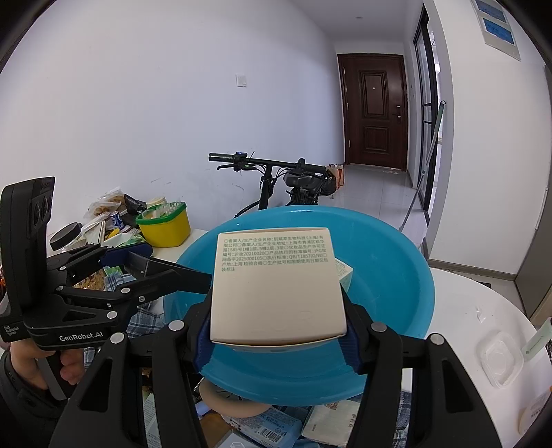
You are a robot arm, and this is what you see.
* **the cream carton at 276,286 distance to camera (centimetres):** 8.9
